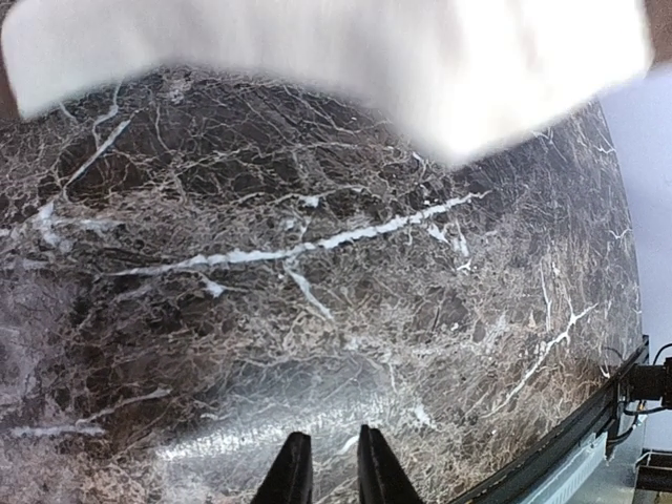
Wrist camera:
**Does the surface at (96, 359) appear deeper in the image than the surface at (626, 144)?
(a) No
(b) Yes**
(a)

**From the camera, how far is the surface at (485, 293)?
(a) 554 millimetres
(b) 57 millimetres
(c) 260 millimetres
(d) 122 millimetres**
(c)

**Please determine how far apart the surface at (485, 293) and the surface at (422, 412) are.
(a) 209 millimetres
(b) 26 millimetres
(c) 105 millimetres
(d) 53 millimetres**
(c)

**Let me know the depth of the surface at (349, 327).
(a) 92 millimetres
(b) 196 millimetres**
(b)

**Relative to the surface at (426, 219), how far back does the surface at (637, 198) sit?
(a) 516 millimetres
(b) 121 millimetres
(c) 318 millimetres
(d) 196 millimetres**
(c)

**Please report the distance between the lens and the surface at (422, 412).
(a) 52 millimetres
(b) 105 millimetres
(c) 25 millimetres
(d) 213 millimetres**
(d)

